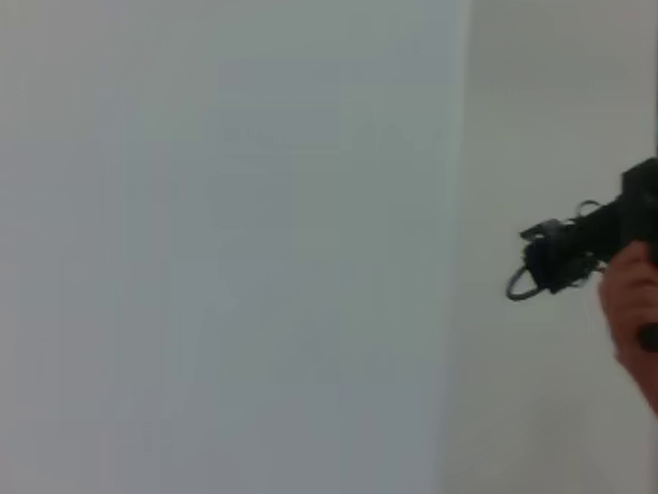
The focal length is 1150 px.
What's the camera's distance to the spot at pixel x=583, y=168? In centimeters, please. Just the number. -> 194.7
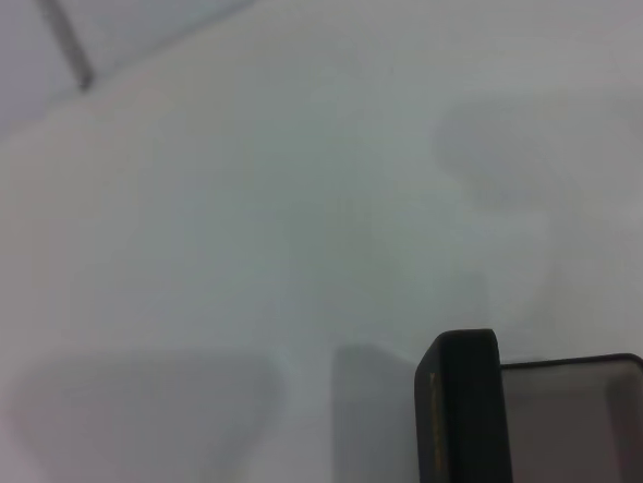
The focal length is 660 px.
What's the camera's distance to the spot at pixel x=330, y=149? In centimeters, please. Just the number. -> 32.2
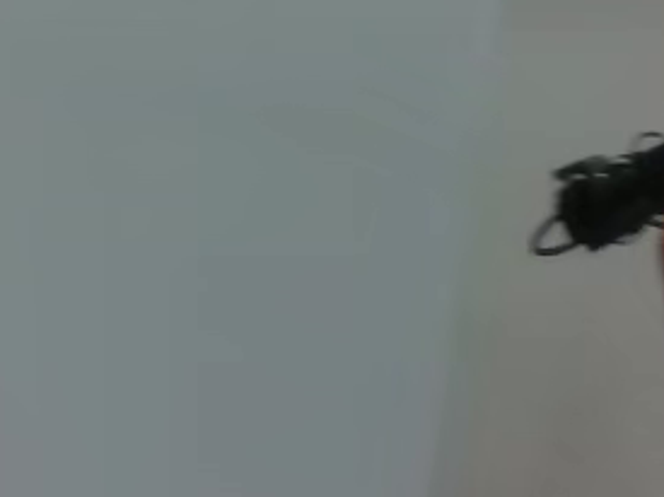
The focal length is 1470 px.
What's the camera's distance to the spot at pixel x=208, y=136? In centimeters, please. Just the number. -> 86.8
